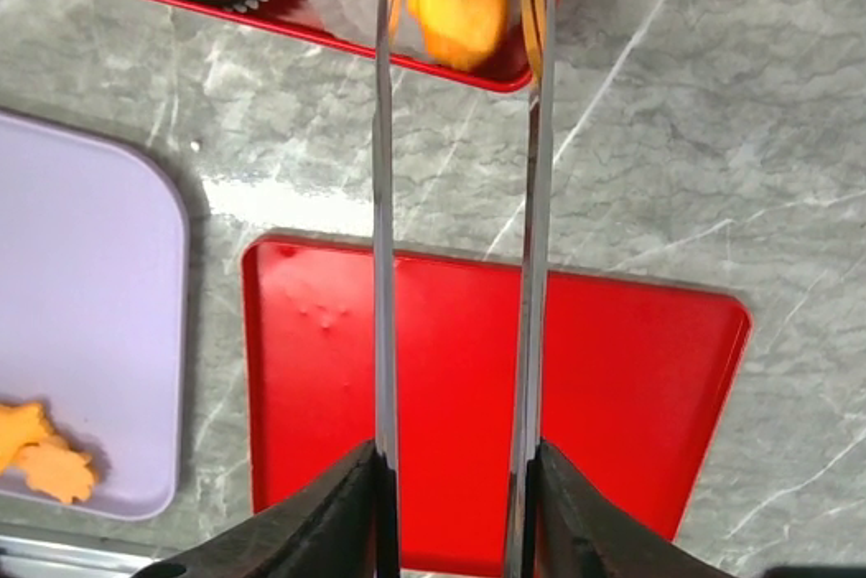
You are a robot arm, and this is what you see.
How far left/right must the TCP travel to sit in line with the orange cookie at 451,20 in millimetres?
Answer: 6 millimeters left
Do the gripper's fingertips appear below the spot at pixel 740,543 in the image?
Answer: no
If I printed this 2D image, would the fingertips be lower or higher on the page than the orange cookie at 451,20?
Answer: lower
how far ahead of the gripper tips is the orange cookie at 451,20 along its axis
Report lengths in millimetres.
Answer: roughly 162 millimeters
